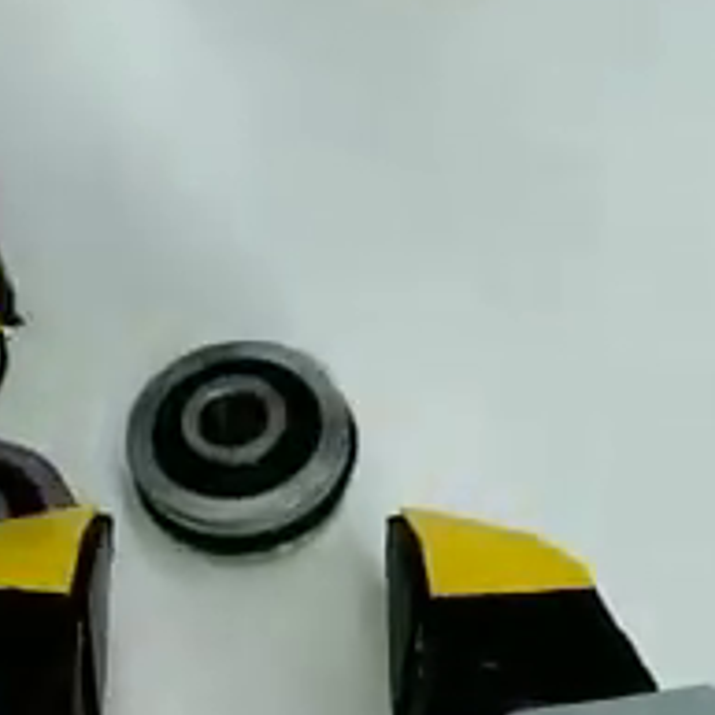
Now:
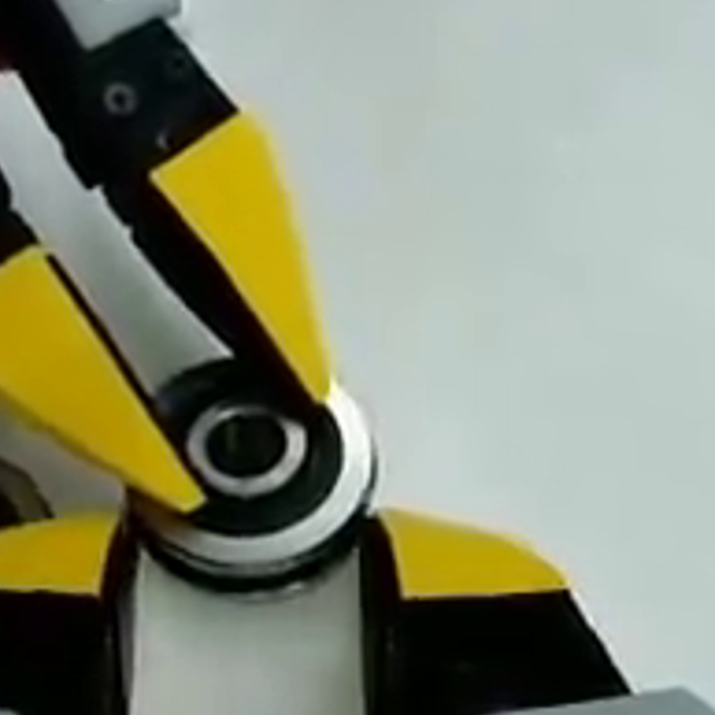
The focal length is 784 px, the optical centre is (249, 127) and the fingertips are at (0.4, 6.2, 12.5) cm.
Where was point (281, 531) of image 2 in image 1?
[265, 492]
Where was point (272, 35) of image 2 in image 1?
[278, 44]
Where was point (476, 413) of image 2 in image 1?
[465, 397]
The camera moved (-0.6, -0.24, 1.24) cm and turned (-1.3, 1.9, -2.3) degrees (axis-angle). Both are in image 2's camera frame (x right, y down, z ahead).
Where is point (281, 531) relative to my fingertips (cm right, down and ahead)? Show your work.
Match in image 1: (265, 492)
Lens distortion: too large to triangulate
Depth: about 11.0 cm
Right of the camera: about 0.5 cm
Down from the camera: about 6.2 cm
Offset = (right, down, depth) - fingertips = (0.5, 6.2, 11.0) - (0.4, 6.2, 12.5) = (0.1, 0.0, -1.5) cm
Would the fingertips close on that exact spot? yes
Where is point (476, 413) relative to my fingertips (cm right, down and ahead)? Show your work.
Match in image 1: (465, 397)
Lens distortion: large, but it has little effect on this depth
Without the rotation = (465, 397) rotated by (1.3, -1.9, 2.3) degrees = (425, 383)
Disparity in x = 425 - 476 = -51 px
Pixels from centre = 425 - 249 = 176 px
Depth = (focal length * move right - pixels from centre * move ahead) / disparity = (784 * (-0.6) - 176 * 1.24) / (-51) = (-470.4 - 218.24) / (-51) = -688.64 / (-51) = 13.5 cm
Right of the camera: about 4.2 cm
Down from the camera: about 5.3 cm
Offset = (right, down, depth) - fingertips = (4.2, 5.3, 13.5) - (0.4, 6.2, 12.5) = (3.8, -0.9, 1.0) cm
Would the fingertips close on that exact spot? maybe
